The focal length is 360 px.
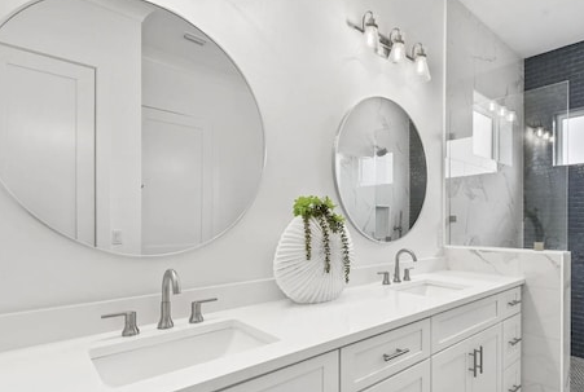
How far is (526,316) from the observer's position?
1.86 m

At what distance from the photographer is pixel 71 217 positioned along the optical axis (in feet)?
3.75

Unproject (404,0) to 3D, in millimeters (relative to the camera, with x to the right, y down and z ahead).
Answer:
(726, -1233, 2261)

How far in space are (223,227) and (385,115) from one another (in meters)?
1.20

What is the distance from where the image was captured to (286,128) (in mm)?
1642

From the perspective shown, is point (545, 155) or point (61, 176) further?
point (545, 155)

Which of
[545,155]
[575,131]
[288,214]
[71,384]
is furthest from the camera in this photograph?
[575,131]

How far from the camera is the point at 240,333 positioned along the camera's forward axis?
3.93ft

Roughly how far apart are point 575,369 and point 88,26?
377 centimetres

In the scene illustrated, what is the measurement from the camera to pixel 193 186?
4.49 ft

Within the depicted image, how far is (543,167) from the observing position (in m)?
2.18

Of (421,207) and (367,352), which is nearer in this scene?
(367,352)

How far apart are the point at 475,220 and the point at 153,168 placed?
2.16 metres

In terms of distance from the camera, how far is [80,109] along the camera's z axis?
1172 mm

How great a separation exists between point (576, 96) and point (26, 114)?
3.88 meters

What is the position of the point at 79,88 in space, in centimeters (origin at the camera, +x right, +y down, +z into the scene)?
(-61, -31, 117)

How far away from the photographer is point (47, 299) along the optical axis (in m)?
1.10

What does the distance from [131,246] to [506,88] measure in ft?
10.4

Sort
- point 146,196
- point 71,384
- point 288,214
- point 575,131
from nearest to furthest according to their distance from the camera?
point 71,384, point 146,196, point 288,214, point 575,131

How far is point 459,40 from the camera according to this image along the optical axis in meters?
2.67

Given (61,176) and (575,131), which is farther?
(575,131)

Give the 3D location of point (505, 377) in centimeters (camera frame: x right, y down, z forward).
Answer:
(112, 95, 169)

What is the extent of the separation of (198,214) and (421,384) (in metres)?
1.04
